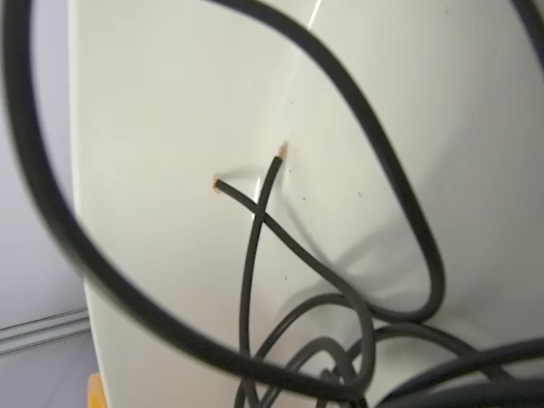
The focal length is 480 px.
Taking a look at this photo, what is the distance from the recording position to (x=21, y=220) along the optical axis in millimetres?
572

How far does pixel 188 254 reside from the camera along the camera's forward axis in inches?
6.68

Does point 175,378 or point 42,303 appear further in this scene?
point 42,303

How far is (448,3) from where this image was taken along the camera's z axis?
0.294 feet

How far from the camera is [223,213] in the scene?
17.1 centimetres

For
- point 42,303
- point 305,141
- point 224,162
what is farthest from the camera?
point 42,303

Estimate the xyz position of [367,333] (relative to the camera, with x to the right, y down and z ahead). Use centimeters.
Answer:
(2.5, 3.1, 12.0)

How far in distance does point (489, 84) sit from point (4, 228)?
0.600m

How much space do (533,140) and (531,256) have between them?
20mm

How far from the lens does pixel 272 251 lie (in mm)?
168

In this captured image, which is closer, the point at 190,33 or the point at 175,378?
the point at 190,33

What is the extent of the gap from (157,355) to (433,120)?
4.36 inches

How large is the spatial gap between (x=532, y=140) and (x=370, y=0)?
0.163 feet

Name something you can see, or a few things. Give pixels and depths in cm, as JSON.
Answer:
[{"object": "white tub", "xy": [201, 83], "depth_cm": 13.8}]

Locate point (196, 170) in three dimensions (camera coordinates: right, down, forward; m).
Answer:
(-0.024, -0.011, 0.161)

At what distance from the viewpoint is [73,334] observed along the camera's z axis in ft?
2.694

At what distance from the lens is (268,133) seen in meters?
0.155

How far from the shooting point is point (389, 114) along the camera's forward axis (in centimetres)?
10.9
